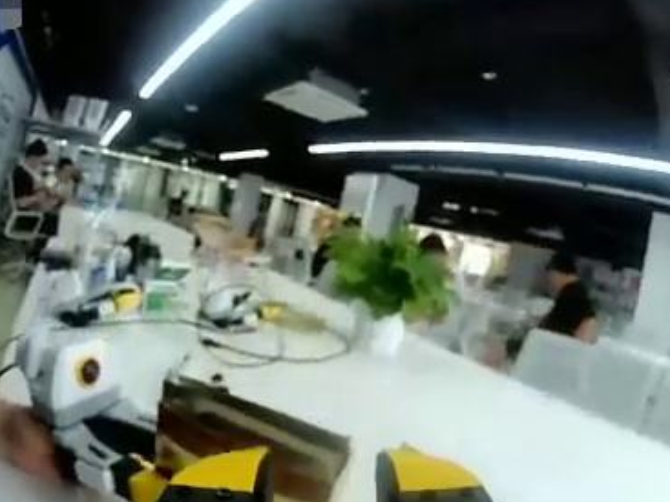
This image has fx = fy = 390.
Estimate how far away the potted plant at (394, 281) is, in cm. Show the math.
True span ≈ 24.6 cm
Edges: (350, 298), (441, 264)
Span in the image = √((441 − 350)² + (298 − 264)²) = 97 px
Distance from the camera = focal length × true span ÷ span in the image = 390 × 24.6 ÷ 97 = 98.9 cm
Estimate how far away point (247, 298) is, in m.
1.067
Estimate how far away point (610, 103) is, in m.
2.370
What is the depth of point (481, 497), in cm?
7.7
